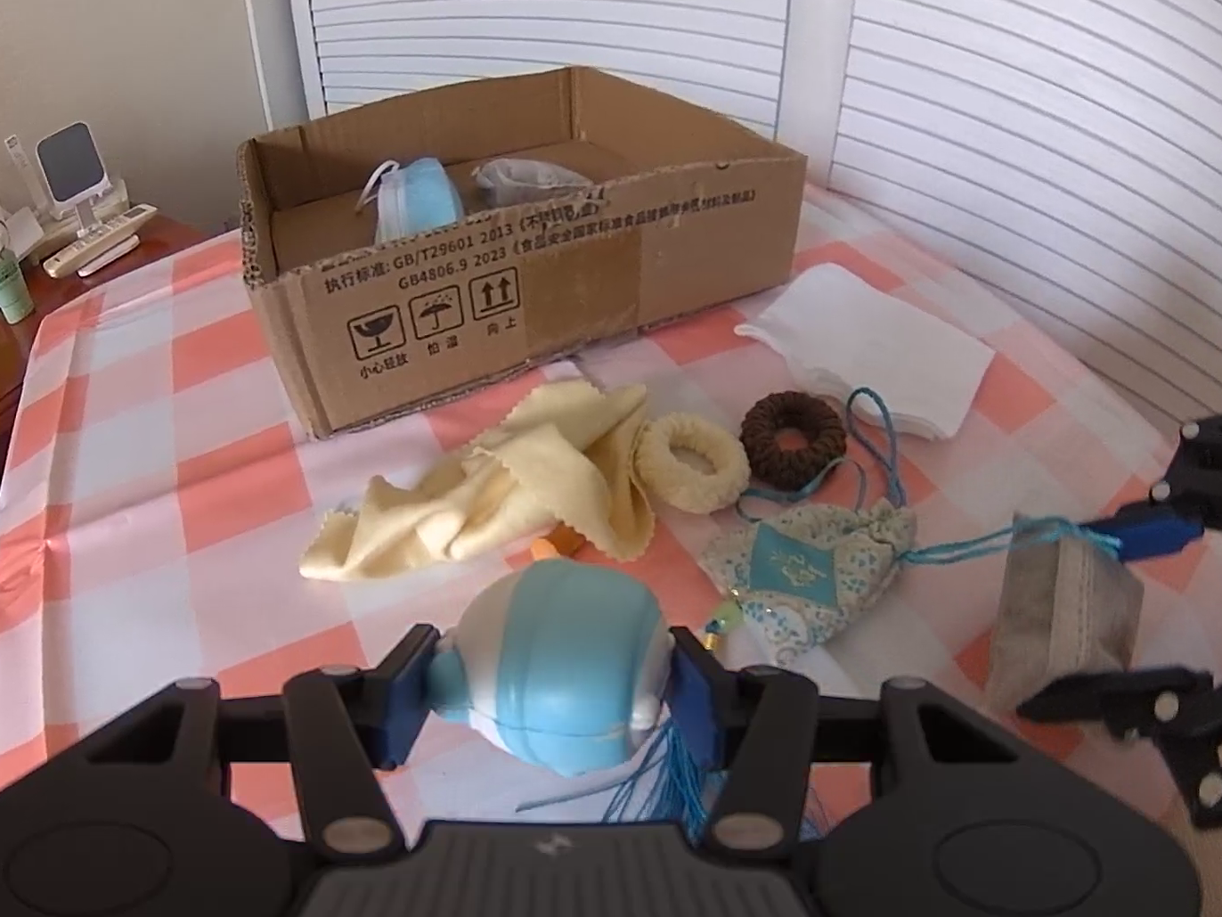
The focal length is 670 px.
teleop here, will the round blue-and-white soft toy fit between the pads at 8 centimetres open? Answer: yep
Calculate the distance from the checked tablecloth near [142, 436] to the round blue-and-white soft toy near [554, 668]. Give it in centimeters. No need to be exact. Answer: I'd say 26 centimetres.
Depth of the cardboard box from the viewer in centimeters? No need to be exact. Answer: 27 centimetres.
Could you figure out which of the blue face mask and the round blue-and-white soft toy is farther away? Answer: The blue face mask is further away.
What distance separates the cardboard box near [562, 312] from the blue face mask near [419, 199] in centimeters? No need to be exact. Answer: They're about 13 centimetres apart.
